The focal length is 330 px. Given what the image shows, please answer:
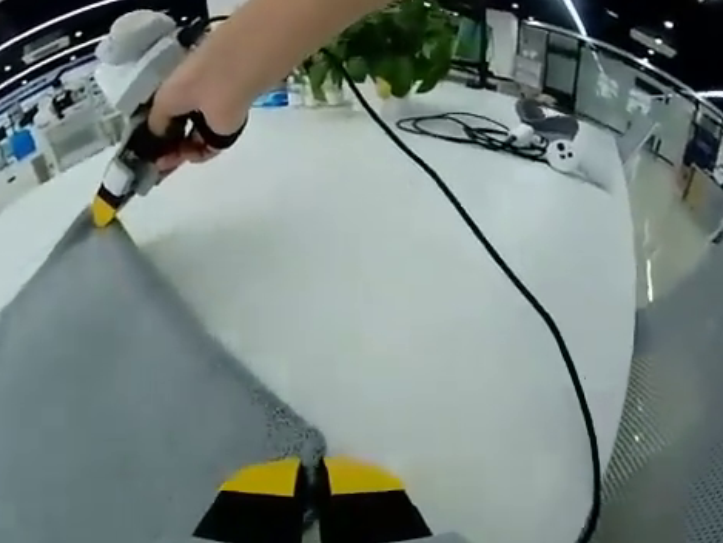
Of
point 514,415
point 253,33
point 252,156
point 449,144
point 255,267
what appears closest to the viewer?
point 253,33

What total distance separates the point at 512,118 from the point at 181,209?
939 millimetres

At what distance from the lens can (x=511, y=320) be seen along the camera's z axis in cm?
21.4

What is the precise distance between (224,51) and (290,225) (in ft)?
0.580

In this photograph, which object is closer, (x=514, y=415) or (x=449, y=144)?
(x=514, y=415)

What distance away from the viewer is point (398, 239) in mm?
281

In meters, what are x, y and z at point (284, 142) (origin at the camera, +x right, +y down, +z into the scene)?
(-0.124, -0.220, 0.511)

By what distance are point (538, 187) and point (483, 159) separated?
0.336 feet

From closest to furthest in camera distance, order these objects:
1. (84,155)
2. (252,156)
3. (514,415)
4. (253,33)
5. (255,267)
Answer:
(253,33) < (514,415) < (255,267) < (252,156) < (84,155)

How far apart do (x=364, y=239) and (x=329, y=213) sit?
0.185ft

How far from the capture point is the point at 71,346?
0.151 meters

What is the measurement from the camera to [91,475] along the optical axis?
0.096 meters

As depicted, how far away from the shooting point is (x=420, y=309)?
21.9 centimetres

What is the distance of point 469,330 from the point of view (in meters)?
0.205

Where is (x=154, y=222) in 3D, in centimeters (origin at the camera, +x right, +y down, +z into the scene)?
(-23.0, -6.2, 31.4)

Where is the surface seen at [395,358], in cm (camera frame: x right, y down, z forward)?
(2.0, 5.1, 18.7)

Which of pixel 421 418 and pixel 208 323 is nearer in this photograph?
pixel 421 418

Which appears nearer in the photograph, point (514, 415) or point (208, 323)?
point (514, 415)

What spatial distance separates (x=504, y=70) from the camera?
5.107 metres

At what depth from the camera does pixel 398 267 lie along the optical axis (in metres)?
0.253

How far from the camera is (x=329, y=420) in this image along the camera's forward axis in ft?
0.507

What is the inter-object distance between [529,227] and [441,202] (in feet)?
0.328

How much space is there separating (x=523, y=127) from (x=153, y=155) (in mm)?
614
